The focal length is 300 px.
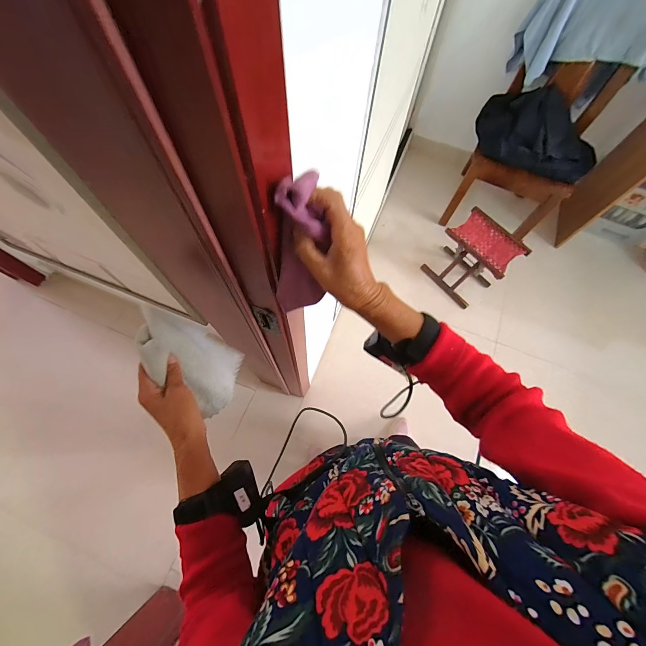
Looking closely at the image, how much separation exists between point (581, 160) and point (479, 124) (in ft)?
1.66

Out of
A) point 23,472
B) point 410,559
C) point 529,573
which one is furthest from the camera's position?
point 23,472

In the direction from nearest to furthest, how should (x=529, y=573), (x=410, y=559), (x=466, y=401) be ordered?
(x=529, y=573) < (x=410, y=559) < (x=466, y=401)

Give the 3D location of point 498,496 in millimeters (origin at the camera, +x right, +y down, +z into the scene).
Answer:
(149, 148, 255)

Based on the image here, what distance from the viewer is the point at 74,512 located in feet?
4.60

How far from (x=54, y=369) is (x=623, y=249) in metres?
3.16

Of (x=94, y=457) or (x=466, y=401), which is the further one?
(x=94, y=457)

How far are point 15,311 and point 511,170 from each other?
2.48 meters

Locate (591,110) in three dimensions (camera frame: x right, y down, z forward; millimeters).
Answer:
(1235, -981, 1379)

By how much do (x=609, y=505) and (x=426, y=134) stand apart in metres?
2.01

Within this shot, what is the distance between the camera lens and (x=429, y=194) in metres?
1.86

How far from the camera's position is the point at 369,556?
8.25 inches

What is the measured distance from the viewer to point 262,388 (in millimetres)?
1294

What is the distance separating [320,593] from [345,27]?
0.61m

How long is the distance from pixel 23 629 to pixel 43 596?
12.5 cm

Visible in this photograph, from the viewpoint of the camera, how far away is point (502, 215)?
1.53 metres

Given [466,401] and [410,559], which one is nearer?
[410,559]

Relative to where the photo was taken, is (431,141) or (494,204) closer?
(494,204)

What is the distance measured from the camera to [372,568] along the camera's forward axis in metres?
0.20

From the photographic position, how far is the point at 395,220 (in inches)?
67.71

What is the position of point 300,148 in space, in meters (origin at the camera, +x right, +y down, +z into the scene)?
(-0.043, -0.329, 0.564)

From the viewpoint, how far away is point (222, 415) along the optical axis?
4.029 feet

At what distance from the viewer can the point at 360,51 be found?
0.42 metres
